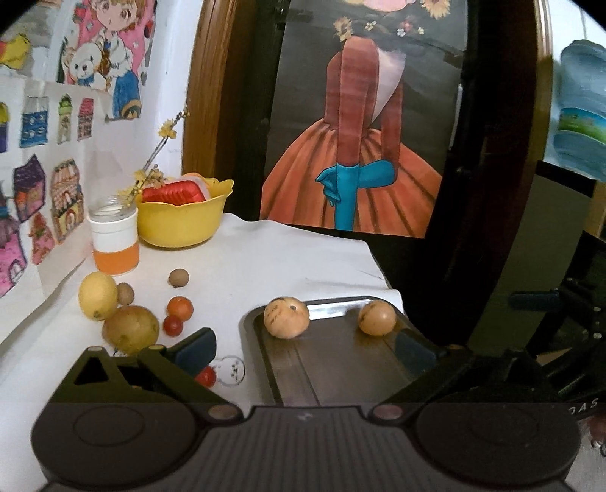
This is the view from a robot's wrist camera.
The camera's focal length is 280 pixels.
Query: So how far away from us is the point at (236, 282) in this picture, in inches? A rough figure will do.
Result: 16in
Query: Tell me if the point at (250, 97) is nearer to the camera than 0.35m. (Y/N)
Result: N
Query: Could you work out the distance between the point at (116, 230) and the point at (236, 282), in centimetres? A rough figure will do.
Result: 20cm
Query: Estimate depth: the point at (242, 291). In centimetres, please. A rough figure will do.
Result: 39cm
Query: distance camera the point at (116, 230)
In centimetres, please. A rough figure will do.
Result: 33cm
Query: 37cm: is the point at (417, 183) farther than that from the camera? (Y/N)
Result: Y
